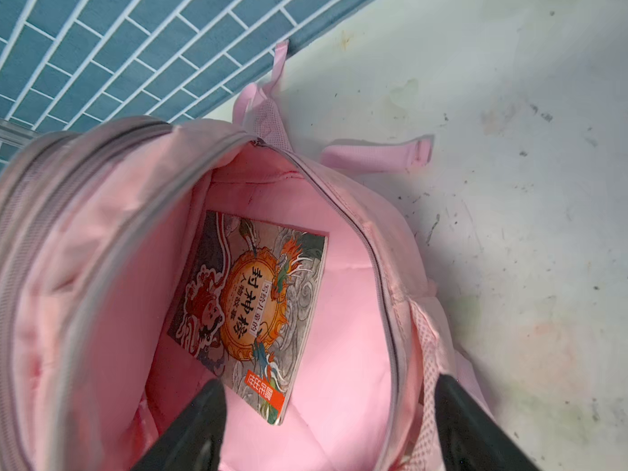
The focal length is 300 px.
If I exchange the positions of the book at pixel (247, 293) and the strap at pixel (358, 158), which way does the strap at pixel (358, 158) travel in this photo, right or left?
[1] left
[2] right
1
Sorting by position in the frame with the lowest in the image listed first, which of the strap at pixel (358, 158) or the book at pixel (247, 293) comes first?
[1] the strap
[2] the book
2
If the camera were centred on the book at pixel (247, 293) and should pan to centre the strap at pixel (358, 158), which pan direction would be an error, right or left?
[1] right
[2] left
2
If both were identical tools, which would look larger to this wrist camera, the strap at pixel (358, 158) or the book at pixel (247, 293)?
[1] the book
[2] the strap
1
